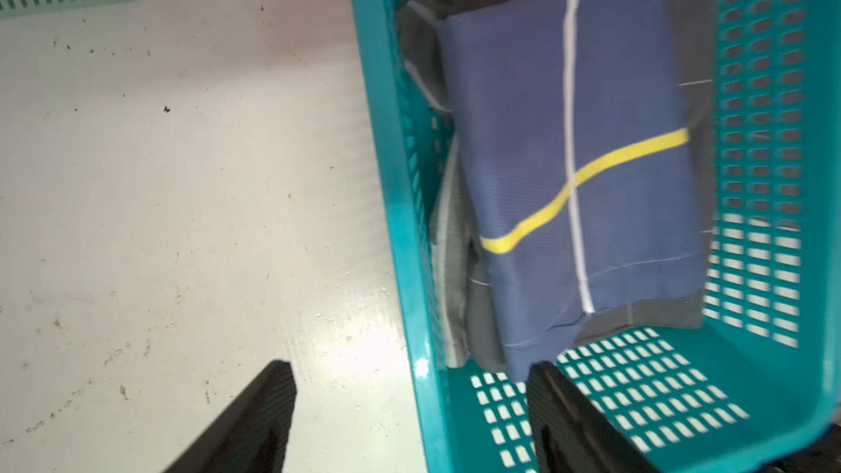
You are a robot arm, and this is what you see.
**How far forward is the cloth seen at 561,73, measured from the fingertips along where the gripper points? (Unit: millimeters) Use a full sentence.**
The cloth seen at 561,73 lies ahead of the gripper tips, along the gripper axis, by 130 mm.

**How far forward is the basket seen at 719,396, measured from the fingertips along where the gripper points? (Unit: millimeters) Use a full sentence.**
The basket seen at 719,396 lies ahead of the gripper tips, along the gripper axis, by 81 mm.

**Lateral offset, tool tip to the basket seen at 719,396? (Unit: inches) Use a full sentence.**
The sideways correction needed to align the end effector with the basket seen at 719,396 is 8.4 in right.

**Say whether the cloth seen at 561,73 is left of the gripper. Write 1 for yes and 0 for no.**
0

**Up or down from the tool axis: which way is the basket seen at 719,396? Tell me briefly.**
You'd move down.

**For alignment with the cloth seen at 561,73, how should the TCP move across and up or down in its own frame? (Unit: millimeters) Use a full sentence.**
It's 84 mm right and 61 mm up in the gripper's frame.

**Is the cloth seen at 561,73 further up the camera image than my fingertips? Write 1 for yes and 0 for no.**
1.

